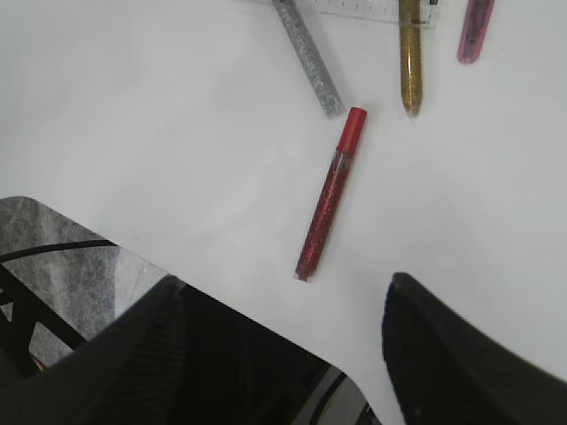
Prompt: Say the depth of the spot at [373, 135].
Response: ~31.5 centimeters

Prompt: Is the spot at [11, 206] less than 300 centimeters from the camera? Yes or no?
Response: Yes

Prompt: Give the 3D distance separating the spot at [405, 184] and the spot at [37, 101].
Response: ~33.6 centimeters

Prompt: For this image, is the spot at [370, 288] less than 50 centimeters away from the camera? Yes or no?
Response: Yes

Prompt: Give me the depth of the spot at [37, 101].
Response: ~40.4 centimeters

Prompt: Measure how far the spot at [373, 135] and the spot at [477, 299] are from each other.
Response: ~13.2 centimeters

